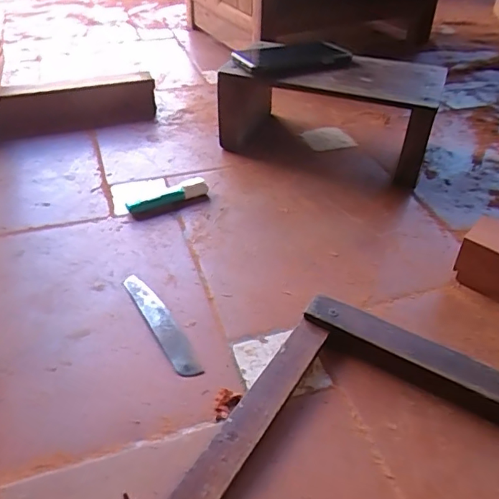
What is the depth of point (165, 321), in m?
0.46
